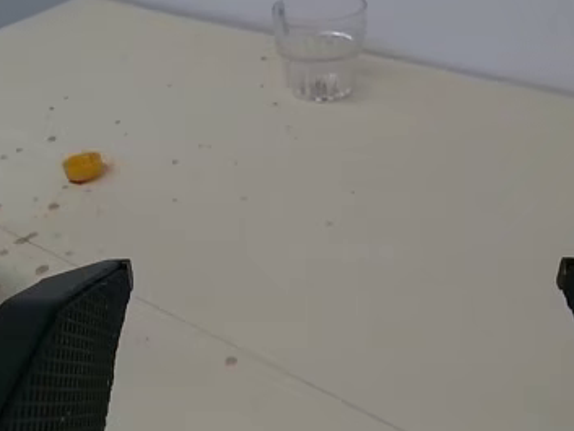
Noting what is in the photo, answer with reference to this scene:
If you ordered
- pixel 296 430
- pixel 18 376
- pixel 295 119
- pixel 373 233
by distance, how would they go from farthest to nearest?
pixel 295 119, pixel 373 233, pixel 296 430, pixel 18 376

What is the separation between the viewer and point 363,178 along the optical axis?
1.571ft

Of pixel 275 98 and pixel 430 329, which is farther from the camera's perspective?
pixel 275 98

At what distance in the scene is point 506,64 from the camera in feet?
1.958

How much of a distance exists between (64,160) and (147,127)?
0.252 feet

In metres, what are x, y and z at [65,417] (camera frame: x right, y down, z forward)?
(-0.026, 0.024, 0.075)

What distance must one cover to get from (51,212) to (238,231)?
0.462ft

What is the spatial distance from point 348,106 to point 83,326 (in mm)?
502

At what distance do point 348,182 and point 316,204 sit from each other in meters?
0.035

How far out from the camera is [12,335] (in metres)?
0.072

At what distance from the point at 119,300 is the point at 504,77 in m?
0.574

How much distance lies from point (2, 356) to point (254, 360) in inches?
11.11

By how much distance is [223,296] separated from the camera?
15.13 inches

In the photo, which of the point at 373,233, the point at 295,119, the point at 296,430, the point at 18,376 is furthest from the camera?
the point at 295,119

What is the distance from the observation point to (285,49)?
1.894 ft

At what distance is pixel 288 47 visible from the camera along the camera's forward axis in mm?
573

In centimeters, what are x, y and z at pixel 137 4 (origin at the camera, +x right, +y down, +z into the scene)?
(-19.1, -26.9, 81.1)

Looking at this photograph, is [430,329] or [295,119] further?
[295,119]

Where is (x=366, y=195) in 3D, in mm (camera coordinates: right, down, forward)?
(56, -14, 459)

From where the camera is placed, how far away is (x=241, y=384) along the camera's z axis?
331mm

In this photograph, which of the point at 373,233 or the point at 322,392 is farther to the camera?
the point at 373,233

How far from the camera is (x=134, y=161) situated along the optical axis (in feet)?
1.676

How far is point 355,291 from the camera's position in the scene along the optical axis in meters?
0.382
